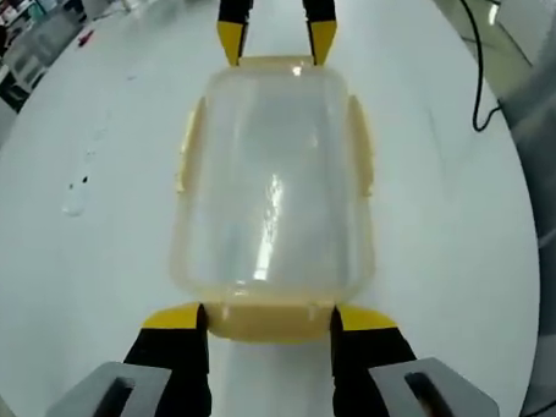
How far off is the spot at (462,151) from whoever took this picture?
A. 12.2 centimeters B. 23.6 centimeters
B. 23.6 centimeters
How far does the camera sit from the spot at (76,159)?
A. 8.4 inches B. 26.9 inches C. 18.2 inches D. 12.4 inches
D. 12.4 inches
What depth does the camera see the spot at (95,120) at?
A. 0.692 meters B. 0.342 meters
B. 0.342 meters
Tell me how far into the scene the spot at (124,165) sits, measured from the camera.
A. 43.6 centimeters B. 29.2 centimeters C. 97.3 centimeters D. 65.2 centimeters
B. 29.2 centimeters
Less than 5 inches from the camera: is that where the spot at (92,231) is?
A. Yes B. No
B. No
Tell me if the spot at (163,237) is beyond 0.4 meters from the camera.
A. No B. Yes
A. No
